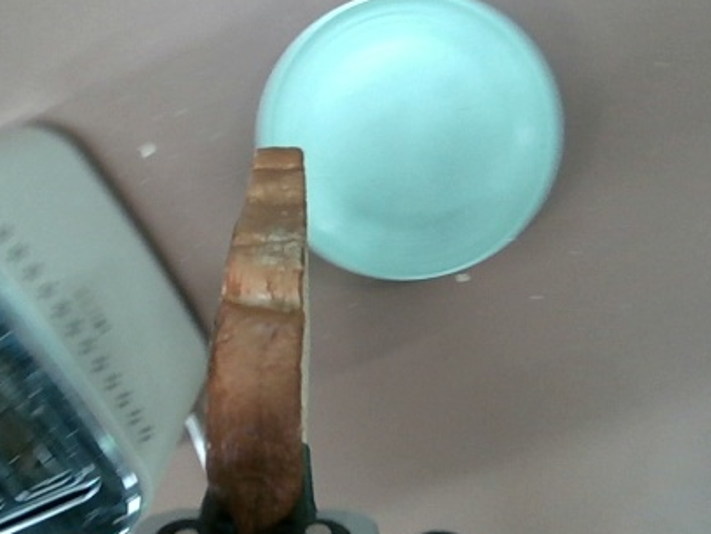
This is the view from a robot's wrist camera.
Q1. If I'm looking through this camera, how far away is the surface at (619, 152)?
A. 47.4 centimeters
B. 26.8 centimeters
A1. A

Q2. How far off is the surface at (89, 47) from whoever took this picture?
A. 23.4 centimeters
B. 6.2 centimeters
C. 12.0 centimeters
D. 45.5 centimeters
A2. D

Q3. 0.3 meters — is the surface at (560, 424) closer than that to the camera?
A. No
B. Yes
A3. A

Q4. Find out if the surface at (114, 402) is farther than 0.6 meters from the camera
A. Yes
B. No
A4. B

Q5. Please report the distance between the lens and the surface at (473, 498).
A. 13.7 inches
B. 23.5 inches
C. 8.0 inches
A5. B

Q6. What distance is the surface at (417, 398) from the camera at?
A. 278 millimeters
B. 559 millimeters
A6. B

